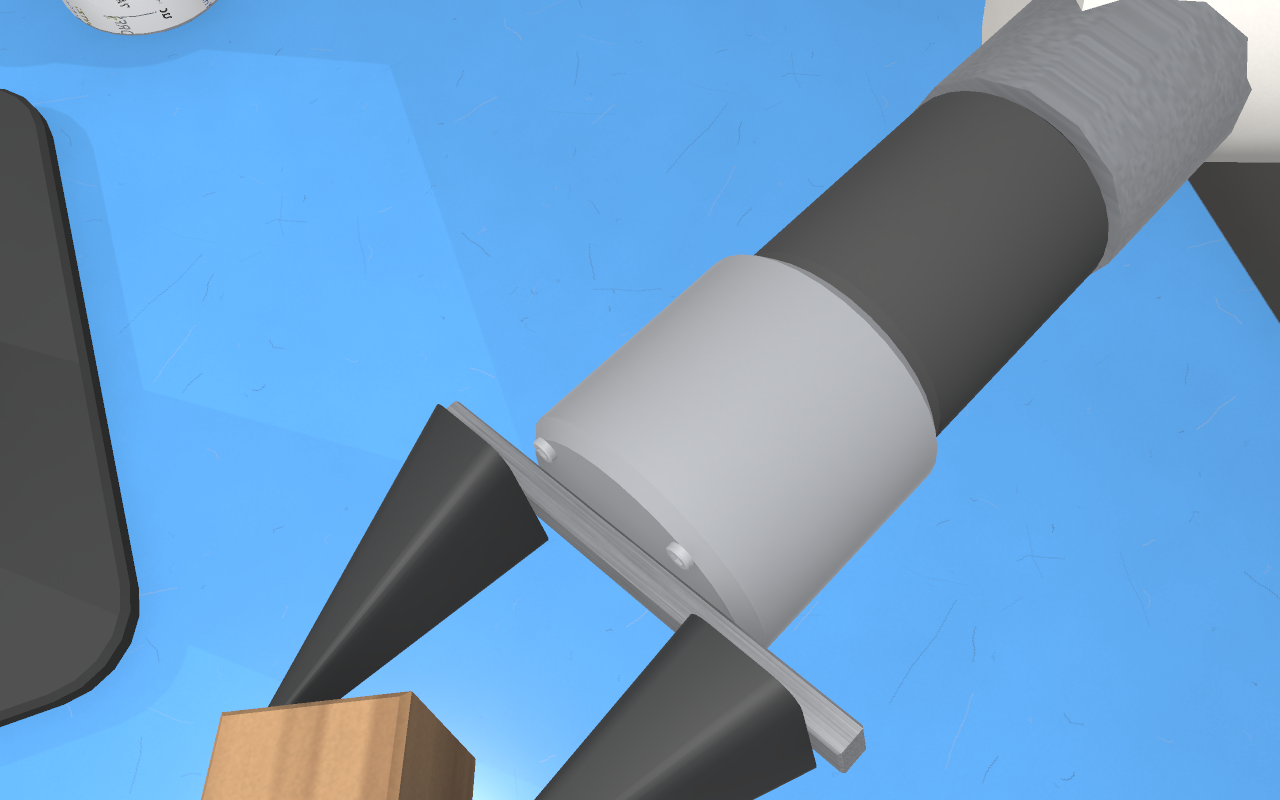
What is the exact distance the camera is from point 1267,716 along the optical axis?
0.983 feet

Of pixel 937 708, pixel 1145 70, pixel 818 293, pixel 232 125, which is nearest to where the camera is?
pixel 818 293

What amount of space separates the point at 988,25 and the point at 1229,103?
0.239 ft

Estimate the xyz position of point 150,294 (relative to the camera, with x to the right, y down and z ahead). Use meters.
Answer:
(-0.161, -0.035, 0.351)

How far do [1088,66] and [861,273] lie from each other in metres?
0.07

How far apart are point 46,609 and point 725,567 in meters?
0.23

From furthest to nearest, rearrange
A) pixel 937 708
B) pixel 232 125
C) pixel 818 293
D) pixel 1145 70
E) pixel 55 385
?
pixel 232 125 → pixel 55 385 → pixel 937 708 → pixel 1145 70 → pixel 818 293

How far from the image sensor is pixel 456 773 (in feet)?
0.59

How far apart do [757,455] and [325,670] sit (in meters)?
0.08

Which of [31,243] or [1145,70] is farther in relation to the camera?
[31,243]

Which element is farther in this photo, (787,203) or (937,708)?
(787,203)

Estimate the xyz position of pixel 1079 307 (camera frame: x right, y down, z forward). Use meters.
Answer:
(0.143, -0.030, 0.349)

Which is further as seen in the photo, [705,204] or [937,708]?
[705,204]

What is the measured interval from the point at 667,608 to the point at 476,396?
0.564ft

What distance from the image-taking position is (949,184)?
0.20 m

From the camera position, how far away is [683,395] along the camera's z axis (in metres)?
0.17

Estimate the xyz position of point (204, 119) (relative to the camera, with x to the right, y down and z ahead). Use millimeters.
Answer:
(-154, -99, 377)

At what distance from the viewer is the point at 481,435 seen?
0.21 m

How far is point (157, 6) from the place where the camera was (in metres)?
0.38

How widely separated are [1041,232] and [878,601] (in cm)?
14.5

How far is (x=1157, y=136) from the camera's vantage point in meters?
0.21

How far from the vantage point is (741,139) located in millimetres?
374

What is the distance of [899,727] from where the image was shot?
298mm
